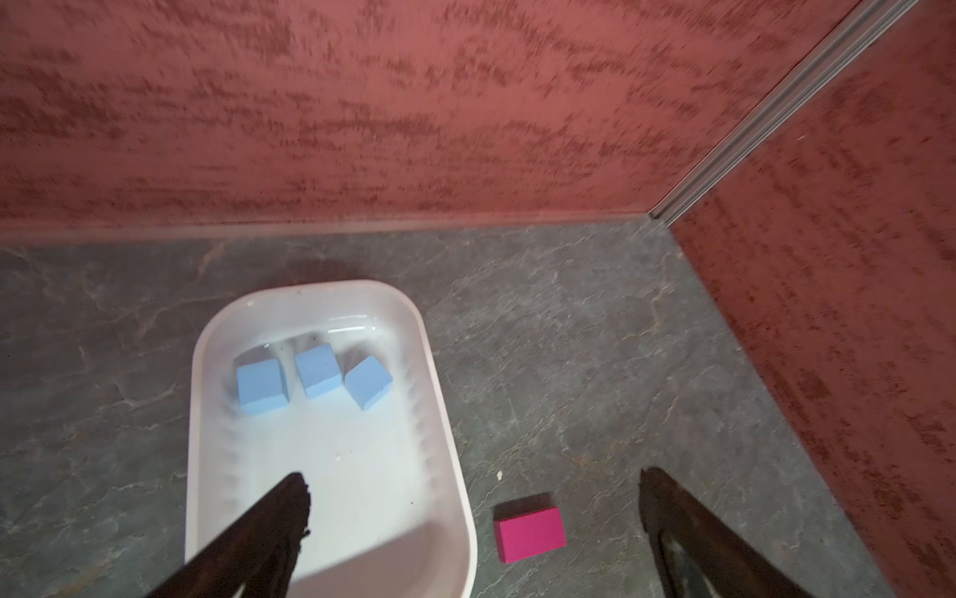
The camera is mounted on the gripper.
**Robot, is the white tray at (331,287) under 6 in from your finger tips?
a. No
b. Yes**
a

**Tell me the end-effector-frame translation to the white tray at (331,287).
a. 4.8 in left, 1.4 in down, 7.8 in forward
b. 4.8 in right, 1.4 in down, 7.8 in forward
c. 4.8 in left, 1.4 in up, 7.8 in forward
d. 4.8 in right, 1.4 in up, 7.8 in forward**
a

